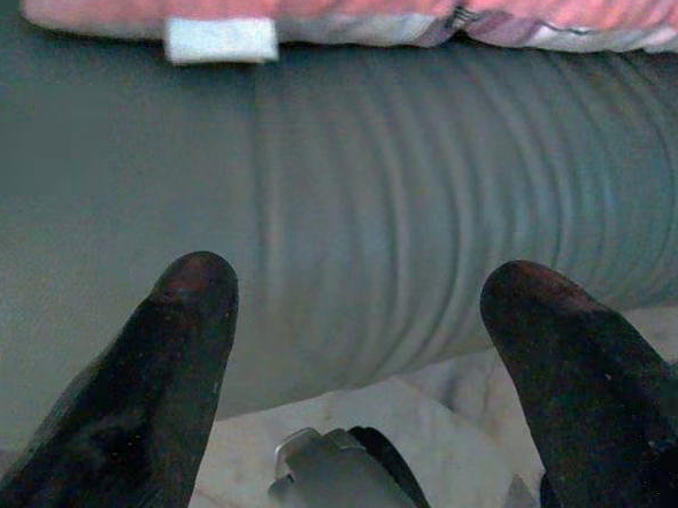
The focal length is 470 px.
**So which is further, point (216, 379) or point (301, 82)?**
point (301, 82)

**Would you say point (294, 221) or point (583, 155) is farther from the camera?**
point (583, 155)

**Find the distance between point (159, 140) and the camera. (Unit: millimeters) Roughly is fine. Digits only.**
195

